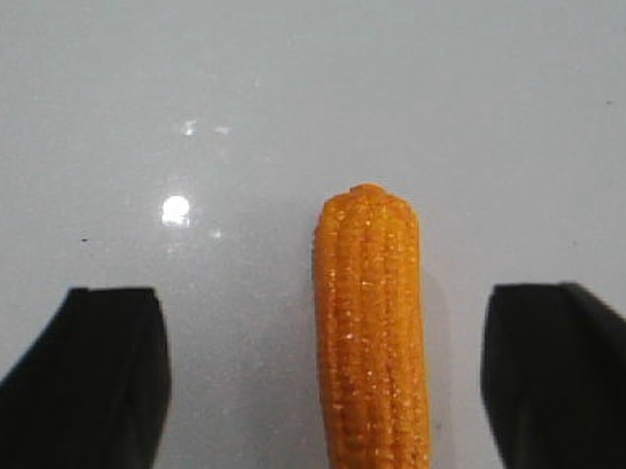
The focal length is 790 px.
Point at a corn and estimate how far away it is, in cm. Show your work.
Pixel: (371, 352)
Edge pixels: (318, 363), (426, 357)
Span in the image = √((426 − 318)² + (363 − 357)²) = 108 px
Actual span ≈ 4.1 cm
Distance from the camera = focal length × actual span / span in the image = 790 × 4.1 / 108 = 30.0 cm
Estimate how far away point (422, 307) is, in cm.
35.3
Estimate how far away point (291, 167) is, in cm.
40.0
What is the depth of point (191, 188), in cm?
39.8
